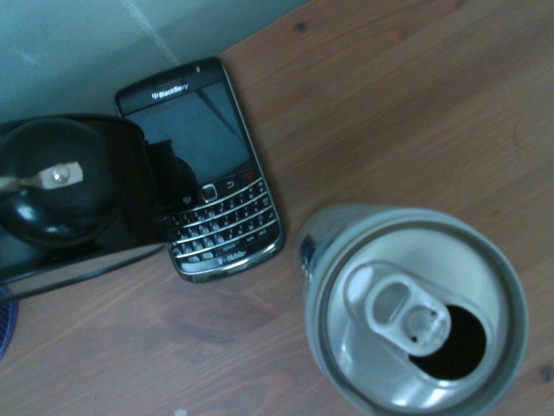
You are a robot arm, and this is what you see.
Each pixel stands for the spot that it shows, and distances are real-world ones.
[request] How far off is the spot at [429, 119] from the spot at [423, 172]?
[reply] Just about 1.2 inches.
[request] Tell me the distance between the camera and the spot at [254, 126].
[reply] Around 11.7 inches.
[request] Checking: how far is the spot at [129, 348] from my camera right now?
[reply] Around 11.7 inches.
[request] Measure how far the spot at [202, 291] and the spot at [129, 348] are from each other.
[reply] Roughly 2.0 inches in a straight line.
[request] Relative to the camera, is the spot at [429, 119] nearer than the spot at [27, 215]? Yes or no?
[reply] No
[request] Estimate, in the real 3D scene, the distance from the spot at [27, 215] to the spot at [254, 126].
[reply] About 5.8 inches.
